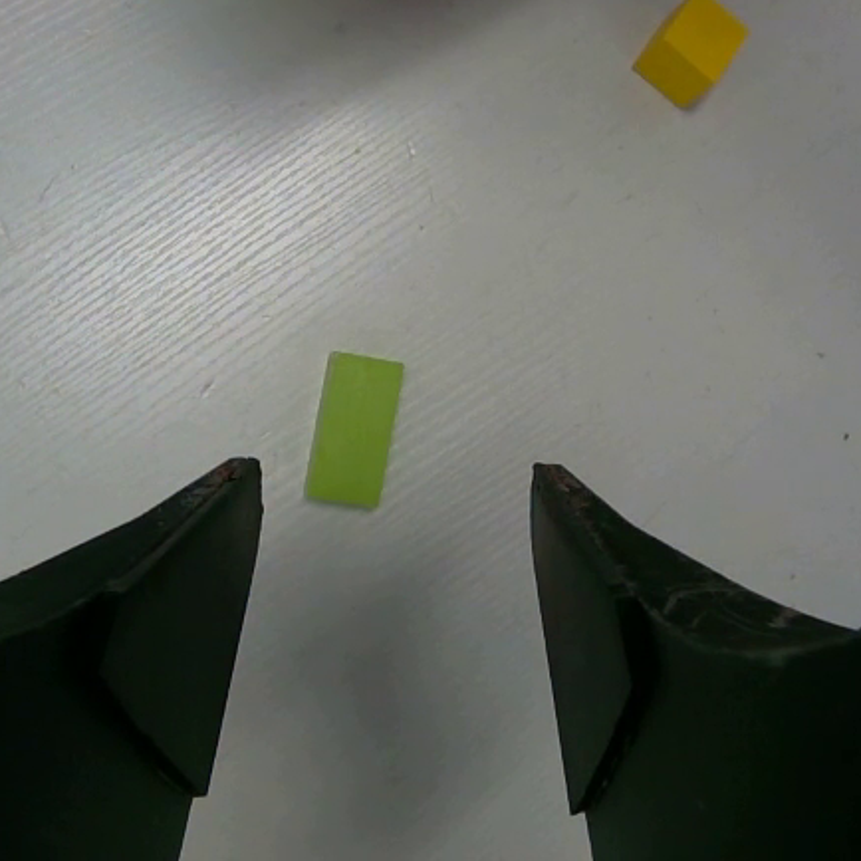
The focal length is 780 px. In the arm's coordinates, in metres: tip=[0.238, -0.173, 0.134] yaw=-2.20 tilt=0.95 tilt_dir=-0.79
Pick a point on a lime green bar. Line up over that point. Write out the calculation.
Lime green bar: at (354, 427)
Where the gripper would land: (330, 458)
Error right in the picture ≈ 0.007 m
Error up in the picture ≈ 0.010 m
Picture right, in the arm's axes = (cos(yaw), sin(yaw)) = (cos(-2.20), sin(-2.20)) = (-0.589, -0.808)
Picture up, in the arm's axes = (-sin(yaw), cos(yaw)) = (0.808, -0.589)
Move = error right × picture right + error up × picture up = 0.007 × (-0.589, -0.808) + 0.010 × (0.808, -0.589) = (0.004, -0.012) m
Goal = tip + move = (0.238, -0.173) + (0.004, -0.012) = (0.242, -0.185) m
Length of the move = √(0.004² + (-0.012)²) = 0.013 m
Lined up to begin with (within 0.02 m)? 0.013 < 0.02, so yes
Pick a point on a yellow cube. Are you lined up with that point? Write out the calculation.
Yellow cube: at (691, 46)
Where the gripper would land: (330, 458)
Error right in the picture ≈ 0.123 m
Error up in the picture ≈ 0.145 m
Picture right, in the arm's axes = (cos(yaw), sin(yaw)) = (cos(-2.20), sin(-2.20)) = (-0.589, -0.808)
Picture up, in the arm's axes = (-sin(yaw), cos(yaw)) = (0.808, -0.589)
Move = error right × picture right + error up × picture up = 0.123 × (-0.589, -0.808) + 0.145 × (0.808, -0.589) = (0.045, -0.185) m
Goal = tip + move = (0.238, -0.173) + (0.045, -0.185) = (0.283, -0.358) m
Length of the move = √(0.045² + (-0.185)²) = 0.190 m
Lined up (within 0.02 m)? 0.190 ≥ 0.02, so no
